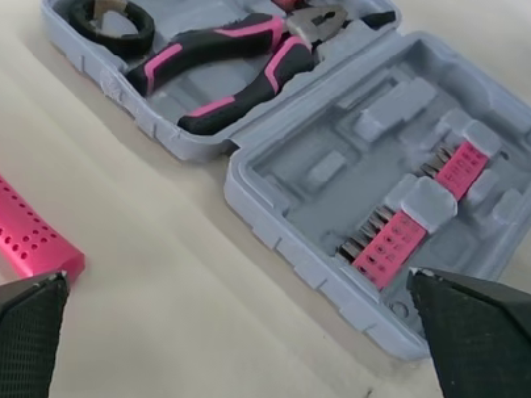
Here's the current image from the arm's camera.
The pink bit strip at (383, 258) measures 16 millimeters across.
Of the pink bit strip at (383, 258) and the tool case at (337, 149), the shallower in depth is the pink bit strip.
